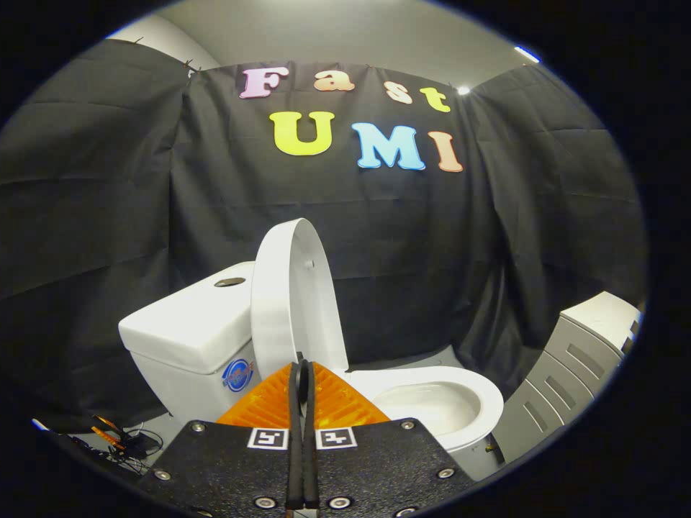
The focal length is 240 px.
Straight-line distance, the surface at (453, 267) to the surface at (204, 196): 1322 mm.
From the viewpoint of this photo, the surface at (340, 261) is 1074 mm away.
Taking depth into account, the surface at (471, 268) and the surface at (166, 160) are 1727 mm apart.
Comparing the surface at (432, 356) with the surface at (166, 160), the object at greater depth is the surface at (432, 356).
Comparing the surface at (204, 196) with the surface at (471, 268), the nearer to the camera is the surface at (204, 196).
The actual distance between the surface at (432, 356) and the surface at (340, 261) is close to 803 mm.
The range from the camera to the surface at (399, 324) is 1162 mm.
